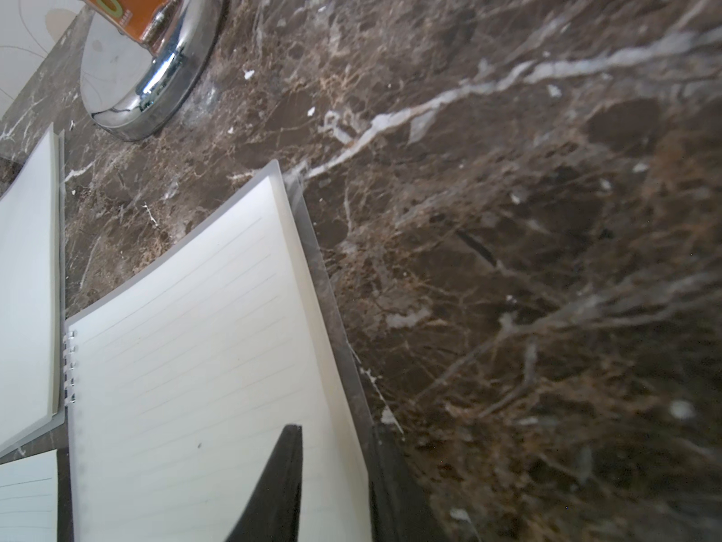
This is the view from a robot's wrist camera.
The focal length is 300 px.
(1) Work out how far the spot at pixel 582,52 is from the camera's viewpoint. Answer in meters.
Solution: 0.100 m
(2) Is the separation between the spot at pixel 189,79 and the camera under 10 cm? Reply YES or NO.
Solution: NO
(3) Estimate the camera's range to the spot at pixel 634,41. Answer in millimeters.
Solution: 95 mm
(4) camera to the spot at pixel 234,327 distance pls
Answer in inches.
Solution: 5.6 in
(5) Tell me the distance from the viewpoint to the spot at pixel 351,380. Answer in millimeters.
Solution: 113 mm
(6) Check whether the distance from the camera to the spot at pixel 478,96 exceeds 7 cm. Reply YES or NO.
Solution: YES
